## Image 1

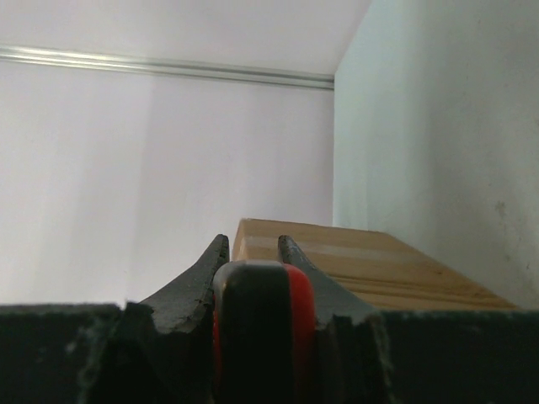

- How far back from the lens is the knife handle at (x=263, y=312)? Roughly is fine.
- Approximately 7 cm
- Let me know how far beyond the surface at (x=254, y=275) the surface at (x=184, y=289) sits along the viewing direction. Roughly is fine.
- Approximately 2 cm
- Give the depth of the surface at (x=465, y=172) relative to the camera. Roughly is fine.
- Approximately 35 cm
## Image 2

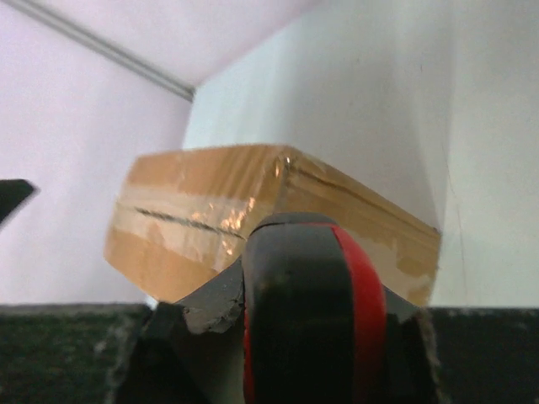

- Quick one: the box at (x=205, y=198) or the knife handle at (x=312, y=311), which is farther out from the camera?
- The box
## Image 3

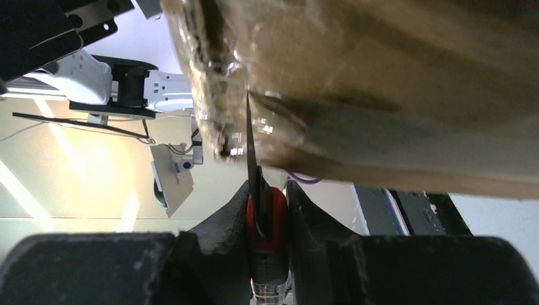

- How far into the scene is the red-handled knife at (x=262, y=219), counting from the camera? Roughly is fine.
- Approximately 10 cm
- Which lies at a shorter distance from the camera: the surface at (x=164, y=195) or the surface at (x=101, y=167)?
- The surface at (x=164, y=195)
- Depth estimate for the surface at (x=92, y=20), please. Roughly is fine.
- Approximately 14 cm
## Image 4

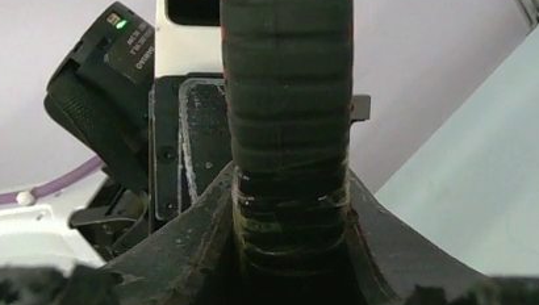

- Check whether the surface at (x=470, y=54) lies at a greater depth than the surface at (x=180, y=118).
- Yes
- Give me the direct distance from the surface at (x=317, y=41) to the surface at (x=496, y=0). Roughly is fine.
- Approximately 100 cm
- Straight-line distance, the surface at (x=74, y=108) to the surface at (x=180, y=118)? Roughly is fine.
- Approximately 10 cm
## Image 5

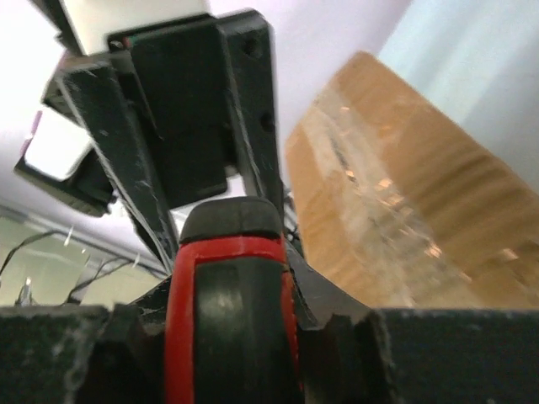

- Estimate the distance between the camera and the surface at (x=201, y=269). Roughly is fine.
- Approximately 8 cm
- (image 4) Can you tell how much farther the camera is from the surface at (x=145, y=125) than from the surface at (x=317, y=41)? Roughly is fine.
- Approximately 20 cm
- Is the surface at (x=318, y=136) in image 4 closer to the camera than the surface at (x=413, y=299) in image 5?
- Yes
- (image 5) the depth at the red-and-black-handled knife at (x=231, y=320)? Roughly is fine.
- Approximately 7 cm
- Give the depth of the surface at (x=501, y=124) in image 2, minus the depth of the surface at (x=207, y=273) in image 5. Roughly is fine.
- 26 cm
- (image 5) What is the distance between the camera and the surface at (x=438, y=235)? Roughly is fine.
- Approximately 18 cm
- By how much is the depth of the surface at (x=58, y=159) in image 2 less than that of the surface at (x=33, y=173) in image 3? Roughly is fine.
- 47 cm
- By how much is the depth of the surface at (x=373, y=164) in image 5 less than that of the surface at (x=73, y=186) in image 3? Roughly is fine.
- 109 cm
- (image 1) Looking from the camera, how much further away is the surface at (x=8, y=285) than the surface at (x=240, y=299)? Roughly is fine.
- Approximately 68 cm
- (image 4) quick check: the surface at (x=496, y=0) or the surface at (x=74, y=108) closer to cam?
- The surface at (x=74, y=108)
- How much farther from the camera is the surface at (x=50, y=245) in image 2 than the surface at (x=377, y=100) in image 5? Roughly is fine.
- 47 cm
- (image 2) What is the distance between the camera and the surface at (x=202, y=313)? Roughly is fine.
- Approximately 8 cm
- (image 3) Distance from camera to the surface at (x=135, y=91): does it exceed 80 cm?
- No
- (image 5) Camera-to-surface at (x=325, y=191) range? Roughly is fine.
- Approximately 29 cm
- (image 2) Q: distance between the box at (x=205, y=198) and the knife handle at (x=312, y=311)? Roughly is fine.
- Approximately 23 cm
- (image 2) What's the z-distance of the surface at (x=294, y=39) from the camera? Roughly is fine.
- Approximately 67 cm
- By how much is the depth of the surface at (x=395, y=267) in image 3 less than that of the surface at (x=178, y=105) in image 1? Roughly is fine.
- 85 cm
